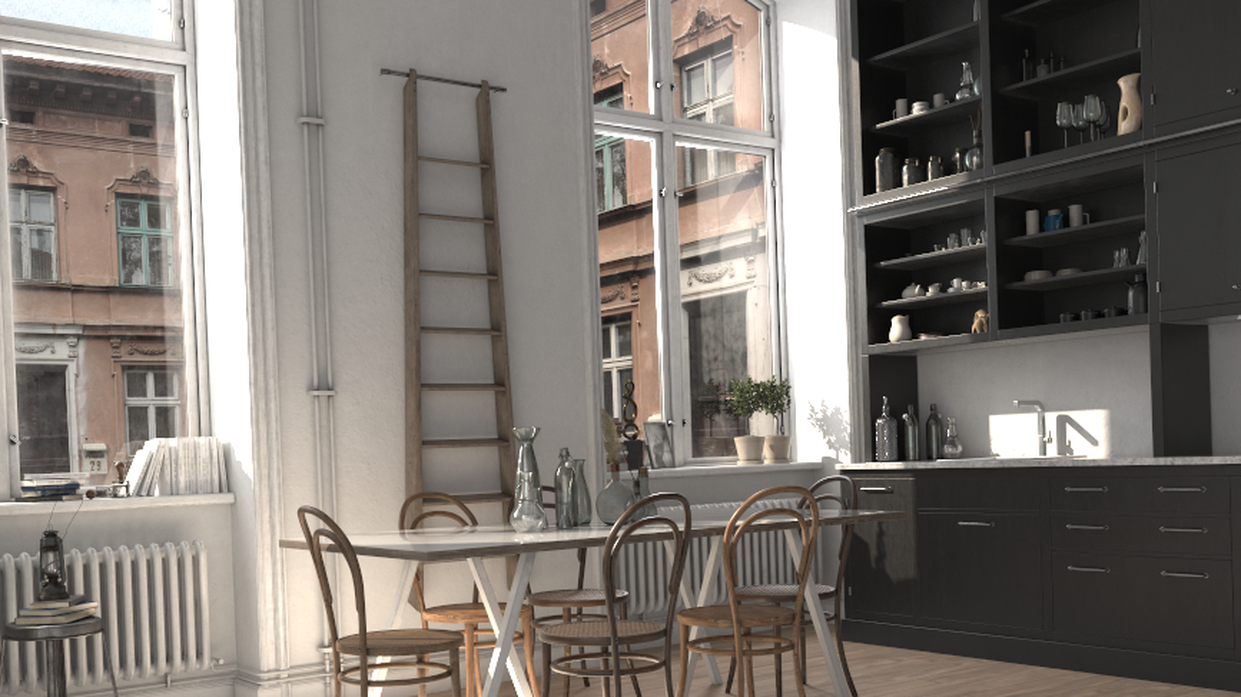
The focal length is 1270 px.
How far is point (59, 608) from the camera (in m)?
4.622
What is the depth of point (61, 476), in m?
5.163
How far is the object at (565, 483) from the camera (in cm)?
483.2
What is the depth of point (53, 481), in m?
5.136
